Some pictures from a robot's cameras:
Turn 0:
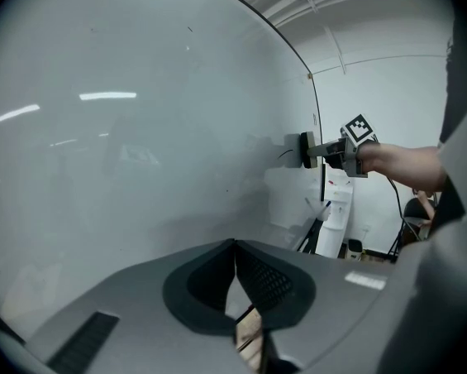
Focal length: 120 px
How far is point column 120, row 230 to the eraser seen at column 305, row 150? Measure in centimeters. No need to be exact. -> 44 centimetres.
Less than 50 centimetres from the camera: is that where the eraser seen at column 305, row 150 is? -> Yes.
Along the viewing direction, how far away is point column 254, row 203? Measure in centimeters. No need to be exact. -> 23 centimetres.
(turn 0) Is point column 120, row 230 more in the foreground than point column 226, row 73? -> Yes.
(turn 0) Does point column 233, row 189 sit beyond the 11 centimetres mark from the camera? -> Yes.
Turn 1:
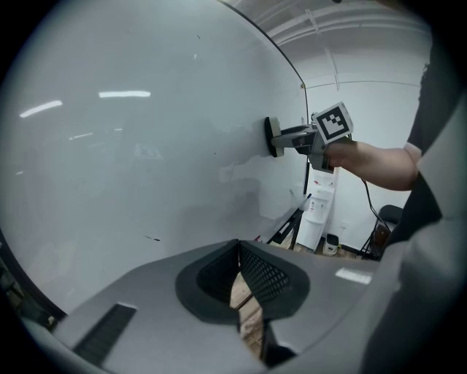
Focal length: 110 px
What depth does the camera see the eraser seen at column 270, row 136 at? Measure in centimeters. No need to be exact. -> 28 centimetres.
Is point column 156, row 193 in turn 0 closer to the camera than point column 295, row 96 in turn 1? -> Yes.
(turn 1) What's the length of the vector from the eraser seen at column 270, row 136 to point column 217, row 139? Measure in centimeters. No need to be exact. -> 16 centimetres.
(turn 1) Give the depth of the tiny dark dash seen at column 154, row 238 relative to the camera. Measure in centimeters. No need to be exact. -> 15 centimetres.
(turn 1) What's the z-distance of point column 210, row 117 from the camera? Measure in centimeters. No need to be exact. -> 18 centimetres.
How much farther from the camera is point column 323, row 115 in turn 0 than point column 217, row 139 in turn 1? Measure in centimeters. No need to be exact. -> 93 centimetres.
